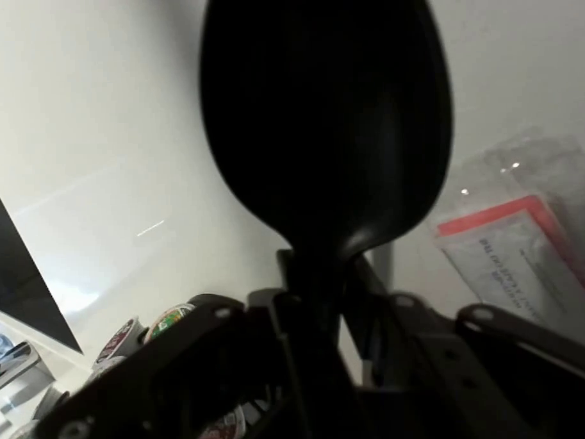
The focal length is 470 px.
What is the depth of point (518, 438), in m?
0.072
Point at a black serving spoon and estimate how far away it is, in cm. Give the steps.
Location: (325, 82)
Edges: (211, 150), (449, 150)
Size in pixels = 449 - 211 = 238 px
Physical size ≈ 7.3 cm
Distance = focal length · physical size / size in pixels = 470 · 7.3 / 238 = 14.4 cm
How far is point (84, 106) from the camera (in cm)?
37.2
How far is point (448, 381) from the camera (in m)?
0.089
